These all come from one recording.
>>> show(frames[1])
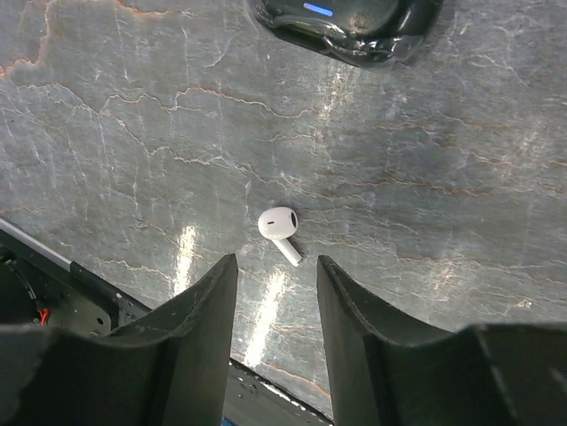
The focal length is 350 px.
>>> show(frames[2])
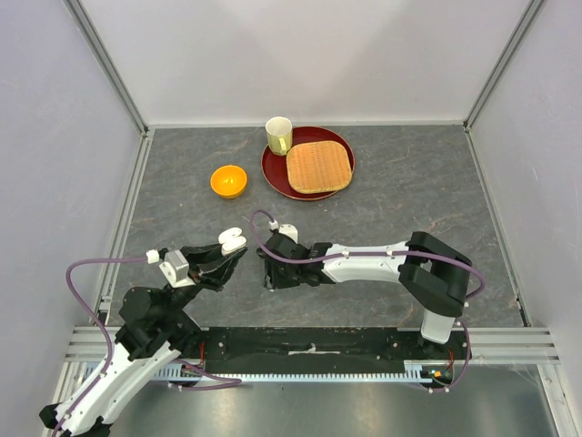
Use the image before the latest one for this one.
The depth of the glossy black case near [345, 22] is 10.6 centimetres.
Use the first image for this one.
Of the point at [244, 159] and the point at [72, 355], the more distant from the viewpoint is the point at [244, 159].
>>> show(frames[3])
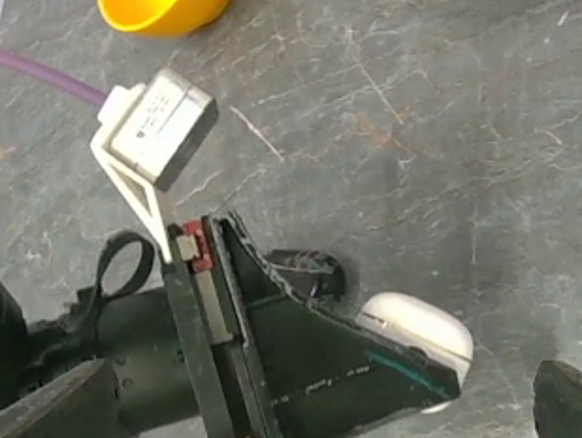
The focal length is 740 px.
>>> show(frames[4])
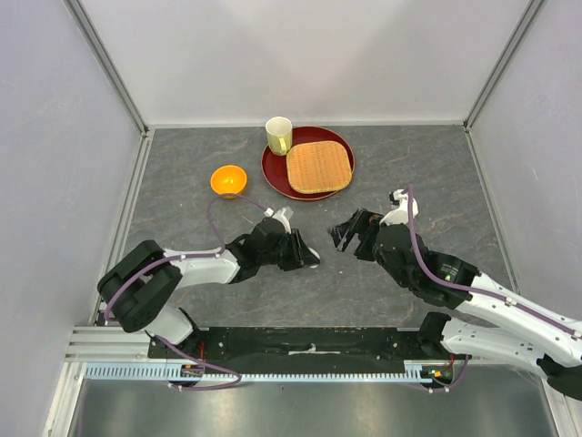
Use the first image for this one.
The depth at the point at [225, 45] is 15.0 centimetres.
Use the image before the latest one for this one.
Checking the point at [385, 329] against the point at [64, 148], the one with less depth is the point at [385, 329].
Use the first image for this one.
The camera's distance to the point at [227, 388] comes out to 23.6 centimetres.
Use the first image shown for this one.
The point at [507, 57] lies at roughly 11.2 centimetres from the camera.
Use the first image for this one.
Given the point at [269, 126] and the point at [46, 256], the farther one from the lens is the point at [46, 256].
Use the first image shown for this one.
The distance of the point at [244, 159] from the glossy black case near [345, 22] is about 7.8 centimetres.
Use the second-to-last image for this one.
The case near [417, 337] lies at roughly 30.7 centimetres from the camera.
